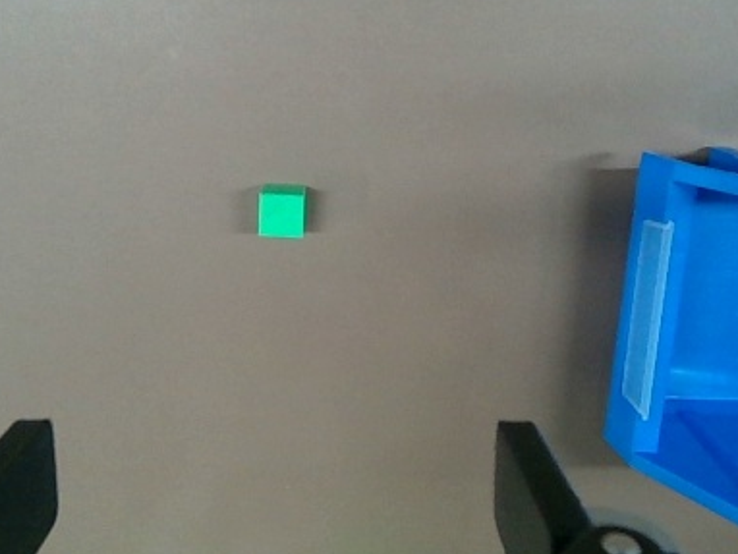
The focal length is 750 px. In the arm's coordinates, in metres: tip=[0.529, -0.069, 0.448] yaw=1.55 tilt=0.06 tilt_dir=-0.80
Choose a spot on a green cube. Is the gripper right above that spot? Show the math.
Green cube: pixel (283, 203)
Going straight down, the gripper lands at: (335, 192)
Offset right in the image ≈ -0.040 m
Offset up in the image ≈ -0.004 m
Image right, in the arm's axes = (cos(yaw), sin(yaw)) = (cos(1.55), sin(1.55)) = (0.021, 1.000)
Image up, in the arm's axes = (-sin(yaw), cos(yaw)) = (-1.000, 0.021)
Move = offset right · image right + offset up · image up = -0.040 · (0.021, 1.000) + (-0.004) · (-1.000, 0.021) = (0.003, -0.040) m
New position = tip + move = (0.529, -0.069) + (0.003, -0.040) = (0.532, -0.109) m
Length of the move = √(0.003² + (-0.040)²) = 0.040 m
Lined up (within 0.02 m)? 0.040 ≥ 0.02, so no
